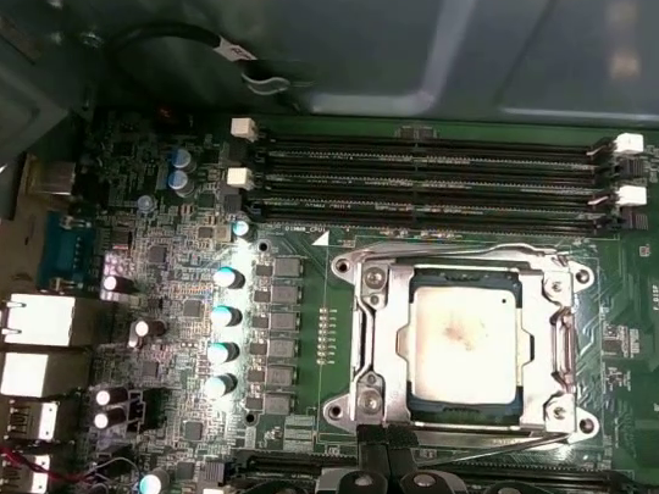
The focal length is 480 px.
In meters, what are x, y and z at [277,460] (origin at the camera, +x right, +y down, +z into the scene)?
(-0.019, 0.078, 0.177)

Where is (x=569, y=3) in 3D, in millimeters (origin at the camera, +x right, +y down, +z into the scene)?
(65, -66, 126)

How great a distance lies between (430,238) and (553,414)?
0.259 feet

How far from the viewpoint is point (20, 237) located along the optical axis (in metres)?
0.175

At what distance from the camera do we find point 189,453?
0.606 feet

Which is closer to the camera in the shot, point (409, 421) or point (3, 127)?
point (3, 127)

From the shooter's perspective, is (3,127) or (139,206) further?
(139,206)

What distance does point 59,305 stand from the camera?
0.166 m

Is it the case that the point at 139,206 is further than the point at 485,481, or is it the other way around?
the point at 139,206

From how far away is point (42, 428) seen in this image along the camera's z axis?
0.572ft

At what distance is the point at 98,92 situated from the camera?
188 millimetres

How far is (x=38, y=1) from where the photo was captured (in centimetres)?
13.6

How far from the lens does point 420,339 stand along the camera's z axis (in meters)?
0.178

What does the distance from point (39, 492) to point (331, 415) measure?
10.5 cm

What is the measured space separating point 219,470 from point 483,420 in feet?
0.316

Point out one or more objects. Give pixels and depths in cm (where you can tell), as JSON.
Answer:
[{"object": "thin wire lever", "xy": [459, 253]}, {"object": "cpu cover", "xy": [389, 344], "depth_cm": 18.0}]

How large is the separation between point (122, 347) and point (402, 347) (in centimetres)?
10.9

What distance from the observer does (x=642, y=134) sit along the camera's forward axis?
7.60 inches
